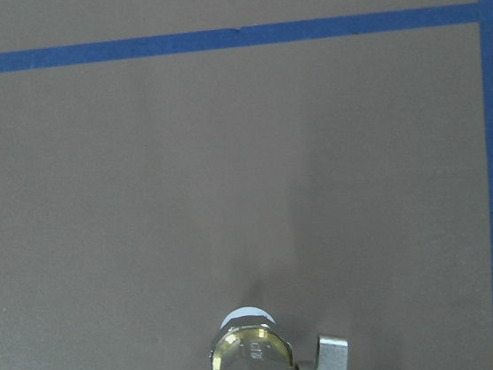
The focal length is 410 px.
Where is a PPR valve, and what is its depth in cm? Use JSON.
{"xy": [254, 367], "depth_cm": 16.2}
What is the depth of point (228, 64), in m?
0.221
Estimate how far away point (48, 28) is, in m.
0.218
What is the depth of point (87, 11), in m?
0.217
